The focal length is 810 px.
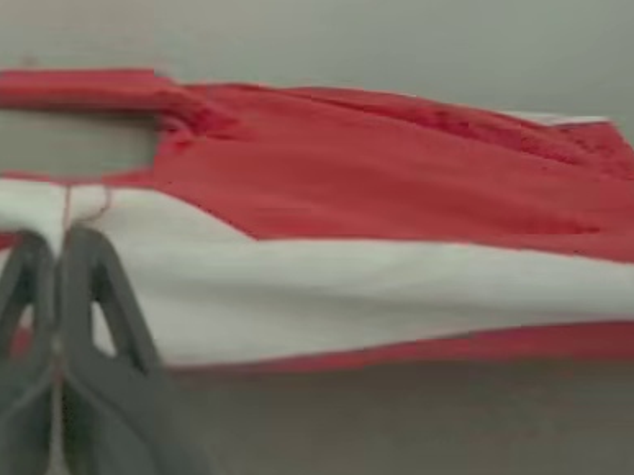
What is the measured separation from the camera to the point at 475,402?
0.723 feet

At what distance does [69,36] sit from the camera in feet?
1.279

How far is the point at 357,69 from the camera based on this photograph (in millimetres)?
520

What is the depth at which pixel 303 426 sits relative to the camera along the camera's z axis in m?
0.185

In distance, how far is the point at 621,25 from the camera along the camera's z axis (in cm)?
61.8

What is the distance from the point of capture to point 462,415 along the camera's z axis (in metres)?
0.214

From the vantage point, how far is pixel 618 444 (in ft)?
0.782

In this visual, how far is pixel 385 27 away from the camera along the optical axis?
0.504 metres

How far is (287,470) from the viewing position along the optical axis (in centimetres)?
17.3
